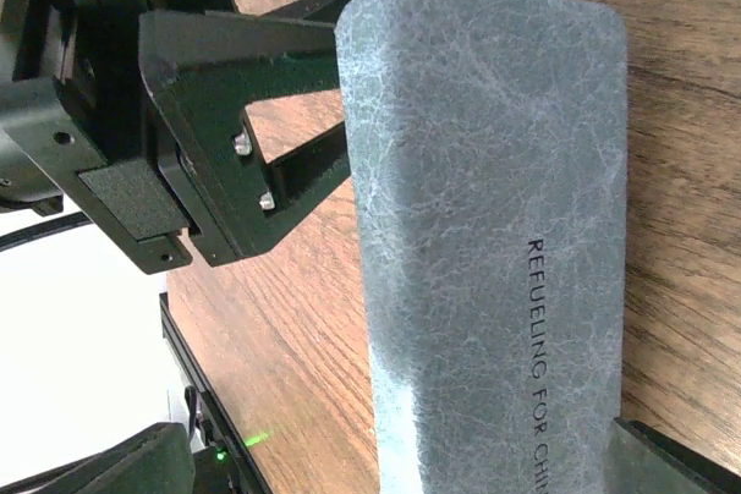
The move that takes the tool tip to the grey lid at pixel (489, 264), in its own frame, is 0.7 in to the right, 1.3 in up and 0.6 in forward.
